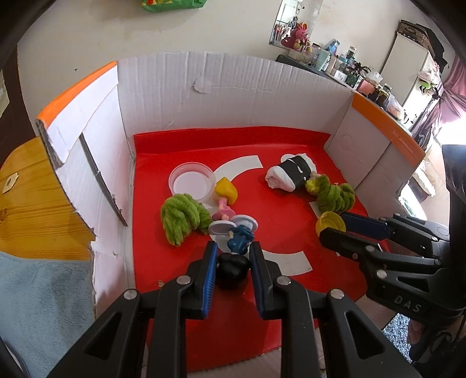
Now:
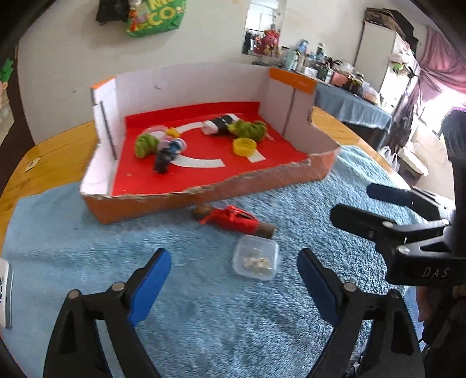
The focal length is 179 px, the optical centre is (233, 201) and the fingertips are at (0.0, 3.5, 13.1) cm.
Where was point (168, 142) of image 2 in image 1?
[230, 226]
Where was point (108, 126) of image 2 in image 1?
[103, 180]
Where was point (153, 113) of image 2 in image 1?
[183, 134]
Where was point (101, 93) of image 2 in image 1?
[80, 113]
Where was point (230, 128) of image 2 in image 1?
[310, 186]
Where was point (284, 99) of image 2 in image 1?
[370, 148]
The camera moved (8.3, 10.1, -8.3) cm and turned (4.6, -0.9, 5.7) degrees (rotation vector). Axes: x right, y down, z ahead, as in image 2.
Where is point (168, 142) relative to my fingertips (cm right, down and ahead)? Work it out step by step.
Match in image 1: (230, 226)
Lens distortion: small
With the camera's turn undone = (230, 226) rotated by (-4.6, 0.9, -5.7) degrees = (236, 241)
Parallax in y = 241 - 142 = 99 px
Pixels from centre = 241 - 201 = 40 px
Depth = (focal length * move down - pixels from centre * move ahead) / parallax = (179 * 10.1 - 40 * (-8.3)) / 99 = (1807.9 - (-332)) / 99 = 2139.9 / 99 = 21.6 cm
Right of the camera ~ -8.6 cm
Down from the camera ~ -7.8 cm
From the fingertips = (right, down, depth) - fingertips = (-8.6, -7.8, 21.6) - (0.0, 3.5, 13.1) = (-8.6, -11.3, 8.5) cm
Between the fingers? no
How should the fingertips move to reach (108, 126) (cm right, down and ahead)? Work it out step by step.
Match in image 1: (103, 180)
Lens distortion: too large to triangulate
Depth by eye ~ 17.6 cm
Right of the camera ~ -16.4 cm
Down from the camera ~ -10.0 cm
From the fingertips = (right, down, depth) - fingertips = (-16.4, -10.0, 17.6) - (0.0, 3.5, 13.1) = (-16.4, -13.5, 4.5) cm
Between the fingers? no
